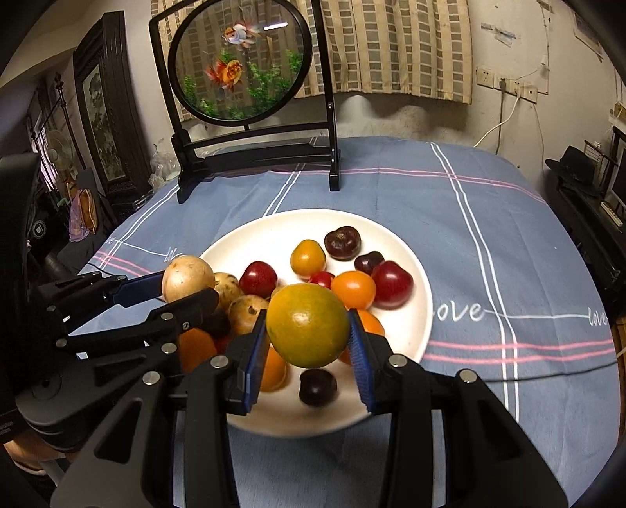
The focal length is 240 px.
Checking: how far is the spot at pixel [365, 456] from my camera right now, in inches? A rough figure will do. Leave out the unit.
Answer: 5
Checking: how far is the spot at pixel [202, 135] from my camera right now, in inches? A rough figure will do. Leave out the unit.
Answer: 45
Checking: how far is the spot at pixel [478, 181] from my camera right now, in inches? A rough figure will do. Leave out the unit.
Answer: 14
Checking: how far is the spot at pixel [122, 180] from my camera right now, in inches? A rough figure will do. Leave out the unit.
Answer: 48
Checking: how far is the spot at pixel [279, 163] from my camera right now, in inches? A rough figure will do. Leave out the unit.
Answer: 18
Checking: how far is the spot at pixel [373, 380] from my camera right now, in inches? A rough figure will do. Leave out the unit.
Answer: 3
